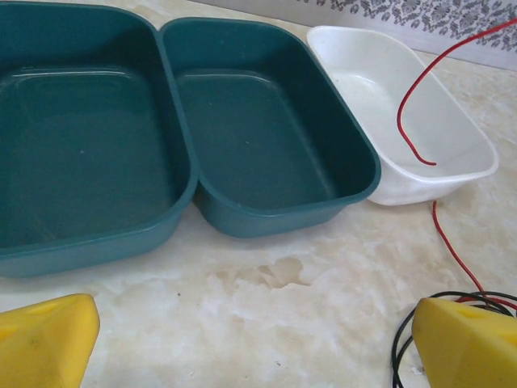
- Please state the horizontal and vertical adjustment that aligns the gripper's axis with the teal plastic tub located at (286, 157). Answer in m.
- Right 0.032 m, down 0.039 m
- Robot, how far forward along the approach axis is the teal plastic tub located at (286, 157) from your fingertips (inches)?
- 9.9 in
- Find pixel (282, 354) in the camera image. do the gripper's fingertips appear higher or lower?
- Higher
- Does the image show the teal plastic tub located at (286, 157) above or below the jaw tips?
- Above
